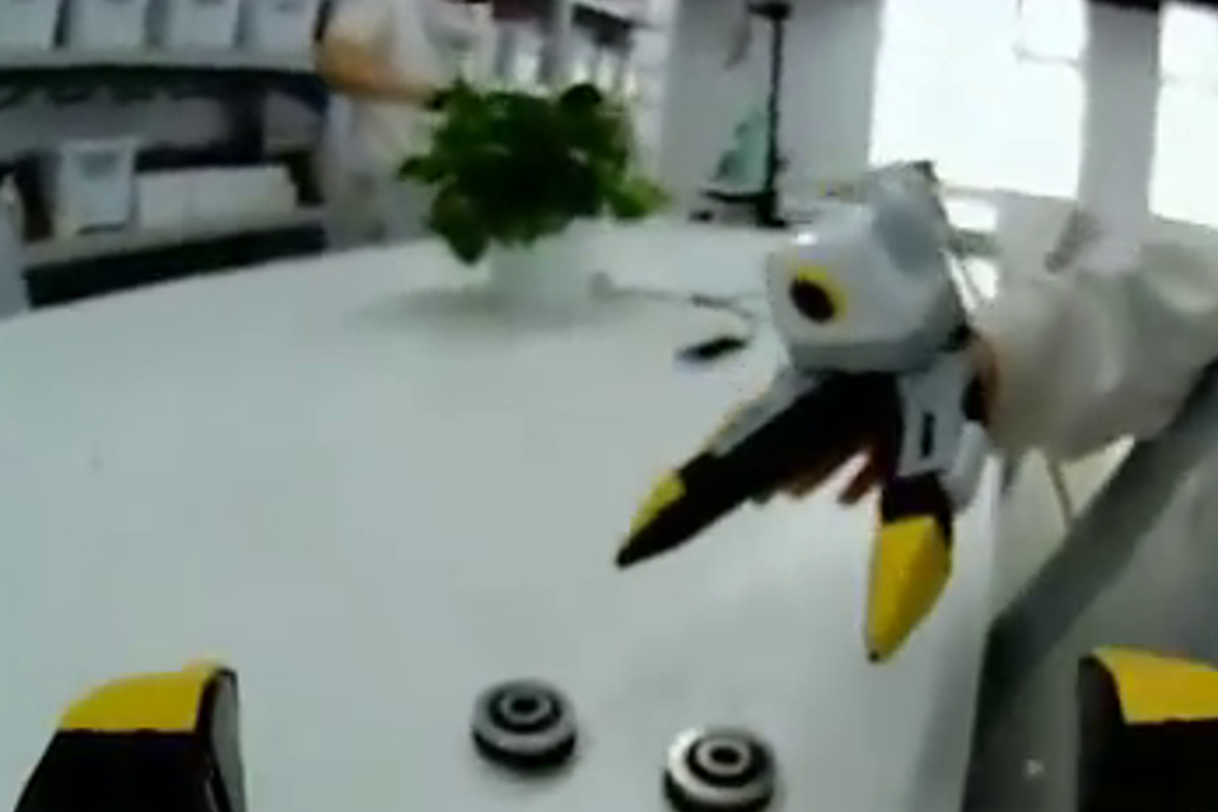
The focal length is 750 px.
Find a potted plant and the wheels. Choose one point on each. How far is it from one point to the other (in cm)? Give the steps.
Potted plant: at (526, 169), depth ~ 90.2 cm
Wheels: at (526, 722), depth ~ 25.8 cm
Gap in the image plane ~ 36.4 cm
Depth gap = 90.2 - 25.8 = 64.4 cm
Straight-line distance = sqrt(gap in the image plane**2 + depth gap**2) = sqrt(36.4**2 + 64.4**2) = 74.0 cm
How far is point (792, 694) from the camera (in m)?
0.308
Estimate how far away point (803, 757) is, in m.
0.269
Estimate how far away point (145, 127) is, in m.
2.219
